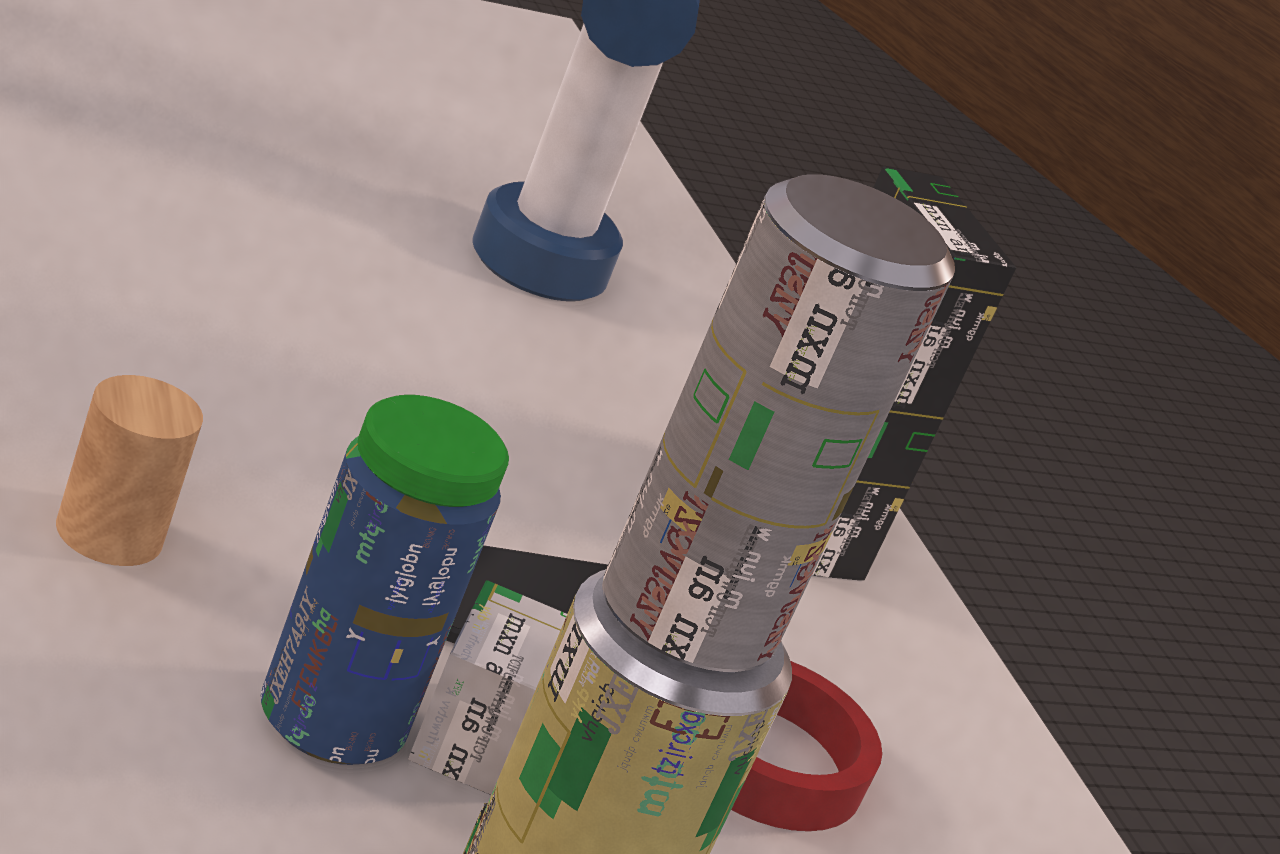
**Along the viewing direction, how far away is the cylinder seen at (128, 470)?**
I'd say 109 cm.

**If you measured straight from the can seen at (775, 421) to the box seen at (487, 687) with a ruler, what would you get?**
That's roughly 41 cm.

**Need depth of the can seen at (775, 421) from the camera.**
Somewhere near 66 cm.

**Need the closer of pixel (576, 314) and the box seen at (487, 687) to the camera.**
The box seen at (487, 687), by the look of it.

